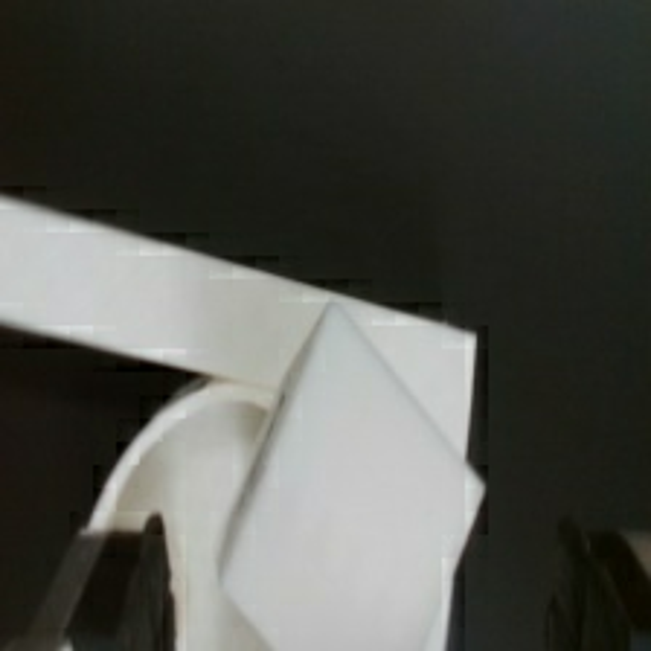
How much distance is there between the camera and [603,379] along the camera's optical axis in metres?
0.192

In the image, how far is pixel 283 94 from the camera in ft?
0.562

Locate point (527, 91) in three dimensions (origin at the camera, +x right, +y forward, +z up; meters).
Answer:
(0.078, 0.183, 0.051)

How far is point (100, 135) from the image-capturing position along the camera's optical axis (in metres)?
0.163

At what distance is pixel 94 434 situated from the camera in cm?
16.6

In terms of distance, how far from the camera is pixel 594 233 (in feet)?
0.620

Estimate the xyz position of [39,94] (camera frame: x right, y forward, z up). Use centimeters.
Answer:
(-10.1, 16.0, 4.4)

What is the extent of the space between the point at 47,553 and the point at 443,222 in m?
0.162

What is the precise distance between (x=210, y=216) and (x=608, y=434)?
17.0cm

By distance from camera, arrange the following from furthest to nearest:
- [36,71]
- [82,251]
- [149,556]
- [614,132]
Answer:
[614,132]
[36,71]
[82,251]
[149,556]

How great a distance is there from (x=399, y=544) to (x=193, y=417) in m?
0.096

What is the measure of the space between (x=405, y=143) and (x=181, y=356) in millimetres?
94

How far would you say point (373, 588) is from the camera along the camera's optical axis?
0.270 ft

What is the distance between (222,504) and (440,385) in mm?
80

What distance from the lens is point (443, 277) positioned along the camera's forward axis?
181 millimetres

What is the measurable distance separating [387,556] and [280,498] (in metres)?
0.020

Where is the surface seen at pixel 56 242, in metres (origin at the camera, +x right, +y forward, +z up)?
(-0.080, 0.135, 0.013)

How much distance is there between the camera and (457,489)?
0.084 meters

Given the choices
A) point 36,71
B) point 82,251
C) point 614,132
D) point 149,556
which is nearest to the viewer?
point 149,556

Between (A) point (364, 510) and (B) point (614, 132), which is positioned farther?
(B) point (614, 132)

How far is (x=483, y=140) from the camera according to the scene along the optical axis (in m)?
0.182

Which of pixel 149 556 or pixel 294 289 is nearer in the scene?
pixel 149 556

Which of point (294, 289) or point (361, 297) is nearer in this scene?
point (294, 289)
